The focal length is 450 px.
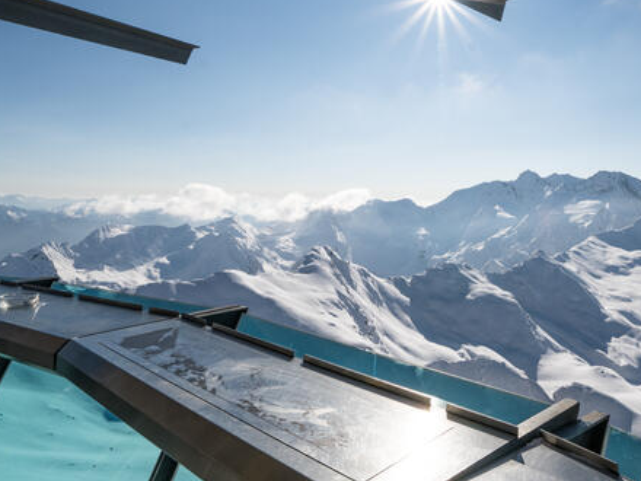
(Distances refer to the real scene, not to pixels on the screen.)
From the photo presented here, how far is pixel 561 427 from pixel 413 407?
0.56m

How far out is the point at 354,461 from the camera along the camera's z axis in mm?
1462

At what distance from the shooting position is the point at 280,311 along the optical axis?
37152mm

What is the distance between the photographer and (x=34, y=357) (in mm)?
2598

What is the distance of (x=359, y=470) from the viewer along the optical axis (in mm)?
1415

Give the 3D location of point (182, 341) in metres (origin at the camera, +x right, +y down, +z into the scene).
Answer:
(-0.56, 0.46, 2.63)

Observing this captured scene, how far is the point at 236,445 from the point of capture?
1.60 meters

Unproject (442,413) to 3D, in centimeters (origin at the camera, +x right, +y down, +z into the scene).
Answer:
(50, 64, 173)

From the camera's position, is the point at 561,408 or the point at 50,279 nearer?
the point at 561,408

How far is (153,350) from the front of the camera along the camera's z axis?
2466 mm

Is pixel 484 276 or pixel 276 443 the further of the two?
pixel 484 276

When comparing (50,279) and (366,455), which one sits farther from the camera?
(50,279)

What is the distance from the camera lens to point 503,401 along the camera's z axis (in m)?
2.74

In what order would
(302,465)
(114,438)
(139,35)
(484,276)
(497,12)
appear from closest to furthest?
(302,465) → (497,12) → (139,35) → (114,438) → (484,276)

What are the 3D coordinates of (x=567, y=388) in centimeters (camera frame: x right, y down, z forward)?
(1814, 1072, 3009)

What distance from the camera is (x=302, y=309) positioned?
131ft

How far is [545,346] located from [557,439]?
44673 millimetres

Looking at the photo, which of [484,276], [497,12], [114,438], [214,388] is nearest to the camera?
[214,388]

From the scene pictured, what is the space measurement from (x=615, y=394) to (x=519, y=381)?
273 inches

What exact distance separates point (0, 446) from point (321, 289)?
3994 centimetres

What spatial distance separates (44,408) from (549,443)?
10.5 m

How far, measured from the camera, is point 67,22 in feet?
13.9

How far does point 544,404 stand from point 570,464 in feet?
3.49
